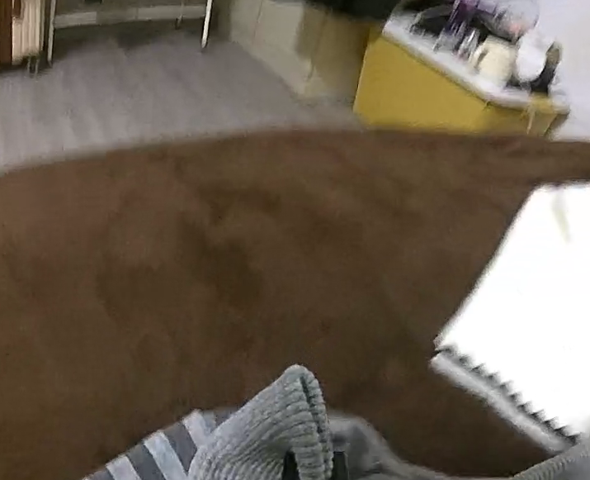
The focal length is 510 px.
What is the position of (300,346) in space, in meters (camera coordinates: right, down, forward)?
(0.003, 0.056, 0.265)

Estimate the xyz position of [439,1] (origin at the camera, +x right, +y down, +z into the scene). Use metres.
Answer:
(0.415, -0.732, 1.359)

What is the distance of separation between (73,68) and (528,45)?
1381 millimetres

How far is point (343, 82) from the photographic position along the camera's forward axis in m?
1.577

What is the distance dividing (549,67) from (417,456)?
1372 millimetres

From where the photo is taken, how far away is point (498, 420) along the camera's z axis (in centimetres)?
26.1

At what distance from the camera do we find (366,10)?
4.210 feet

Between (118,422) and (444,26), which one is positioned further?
(444,26)

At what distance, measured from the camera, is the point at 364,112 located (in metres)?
1.539

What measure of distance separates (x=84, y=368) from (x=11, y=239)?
0.106 meters

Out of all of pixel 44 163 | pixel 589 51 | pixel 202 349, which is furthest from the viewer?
pixel 589 51

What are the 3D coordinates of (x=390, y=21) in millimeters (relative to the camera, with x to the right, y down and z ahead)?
(259, -628, 1323)

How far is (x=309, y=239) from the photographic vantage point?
33.1cm

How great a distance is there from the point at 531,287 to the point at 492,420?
0.435ft

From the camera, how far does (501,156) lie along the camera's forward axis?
0.528 m

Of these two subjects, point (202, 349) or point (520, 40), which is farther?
point (520, 40)

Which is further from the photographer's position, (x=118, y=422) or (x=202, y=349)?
(x=202, y=349)

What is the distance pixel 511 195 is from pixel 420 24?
105.4 centimetres

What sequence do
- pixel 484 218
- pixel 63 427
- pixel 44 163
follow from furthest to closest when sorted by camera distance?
pixel 484 218 > pixel 44 163 > pixel 63 427

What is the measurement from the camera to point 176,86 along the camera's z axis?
1511 millimetres

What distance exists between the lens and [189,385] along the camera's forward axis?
229 mm

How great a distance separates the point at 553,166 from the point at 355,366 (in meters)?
0.439

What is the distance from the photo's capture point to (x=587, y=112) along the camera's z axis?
1228 mm
